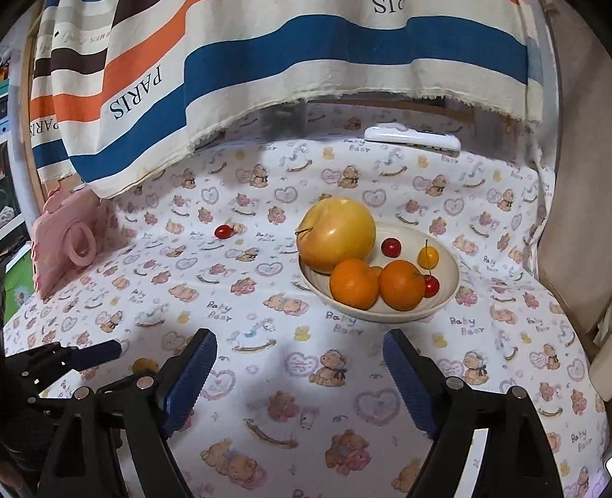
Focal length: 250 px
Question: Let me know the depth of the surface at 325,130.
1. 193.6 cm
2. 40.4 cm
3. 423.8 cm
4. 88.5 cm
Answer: 2

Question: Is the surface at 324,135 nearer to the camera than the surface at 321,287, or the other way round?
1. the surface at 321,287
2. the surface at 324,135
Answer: 1

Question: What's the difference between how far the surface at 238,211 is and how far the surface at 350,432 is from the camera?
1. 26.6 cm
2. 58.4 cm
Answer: 1

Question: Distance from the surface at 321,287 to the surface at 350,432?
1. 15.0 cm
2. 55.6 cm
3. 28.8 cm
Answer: 1

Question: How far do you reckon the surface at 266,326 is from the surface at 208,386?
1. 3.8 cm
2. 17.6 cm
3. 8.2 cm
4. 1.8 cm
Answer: 3

